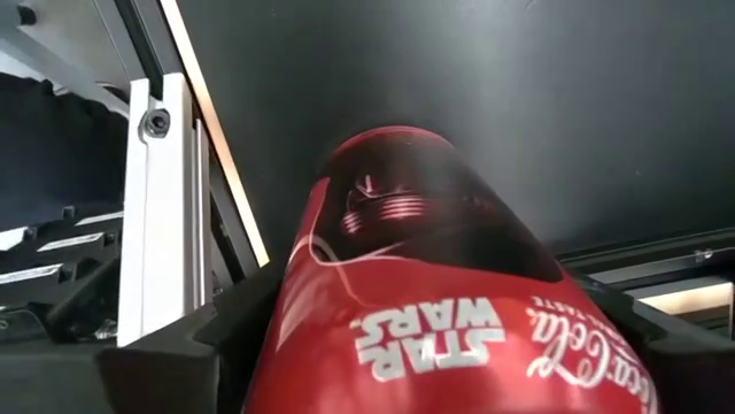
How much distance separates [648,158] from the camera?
14.6cm

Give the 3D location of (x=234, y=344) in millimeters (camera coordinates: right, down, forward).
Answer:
(-25, 24, 67)

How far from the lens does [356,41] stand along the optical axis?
0.412ft

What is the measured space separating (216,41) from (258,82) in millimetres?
18

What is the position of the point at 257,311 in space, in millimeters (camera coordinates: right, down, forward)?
(-23, 21, 76)

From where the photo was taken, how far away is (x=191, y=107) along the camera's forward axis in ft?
0.426

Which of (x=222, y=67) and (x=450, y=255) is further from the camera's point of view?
(x=222, y=67)

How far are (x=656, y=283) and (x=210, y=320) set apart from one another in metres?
0.187

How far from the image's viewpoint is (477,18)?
4.87 inches

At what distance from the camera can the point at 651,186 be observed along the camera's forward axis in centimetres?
15.2

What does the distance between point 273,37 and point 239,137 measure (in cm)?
3.8

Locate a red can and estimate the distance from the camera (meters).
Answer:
(412, 265), 0.063 meters

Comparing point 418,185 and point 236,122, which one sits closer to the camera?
point 418,185

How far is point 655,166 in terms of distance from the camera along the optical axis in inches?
5.82

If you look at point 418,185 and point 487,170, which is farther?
point 487,170

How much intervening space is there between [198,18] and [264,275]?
91 millimetres

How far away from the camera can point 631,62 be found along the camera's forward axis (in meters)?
0.131

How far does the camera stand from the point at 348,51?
127 millimetres
